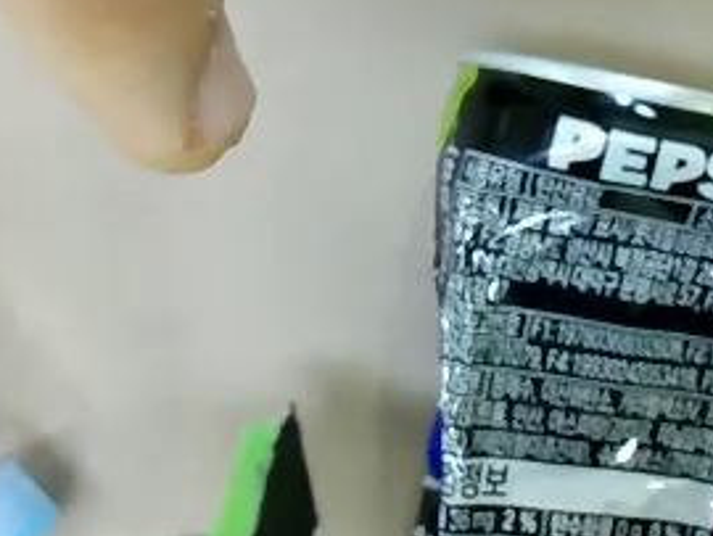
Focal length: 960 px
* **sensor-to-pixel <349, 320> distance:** 0.171 meters.
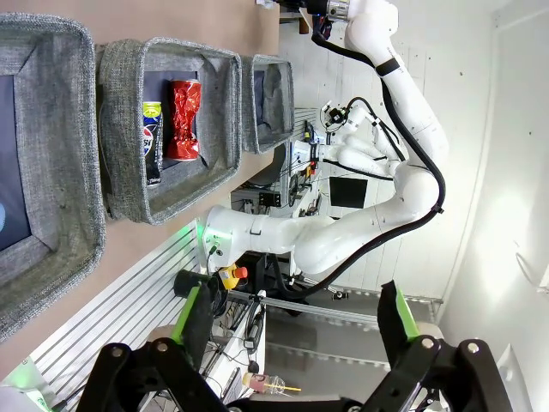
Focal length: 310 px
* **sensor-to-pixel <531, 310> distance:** 1.659 meters.
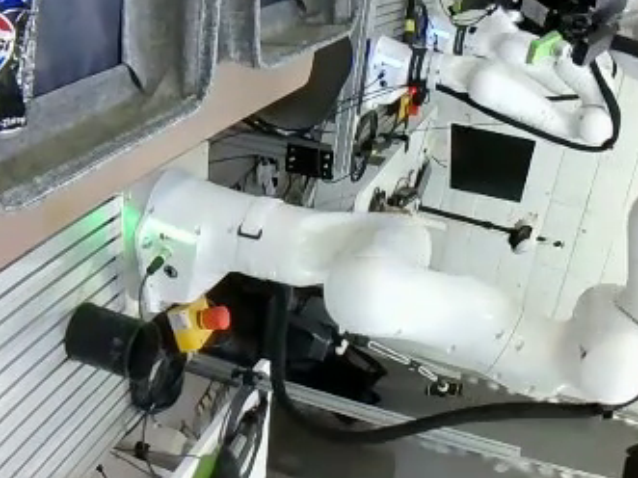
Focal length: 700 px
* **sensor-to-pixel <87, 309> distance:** 0.886 meters.
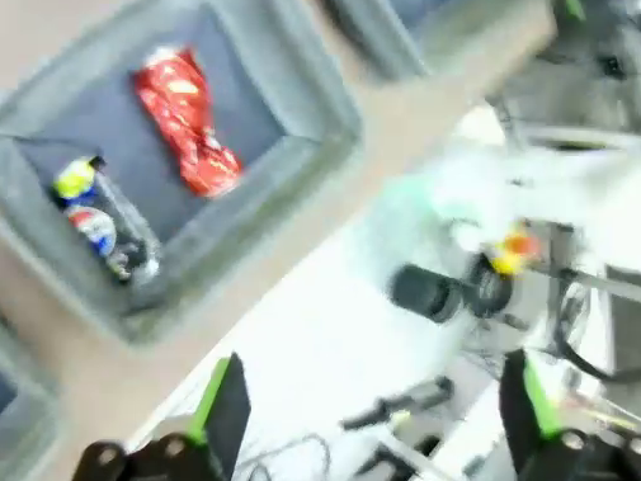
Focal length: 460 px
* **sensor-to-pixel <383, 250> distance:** 0.759 meters.
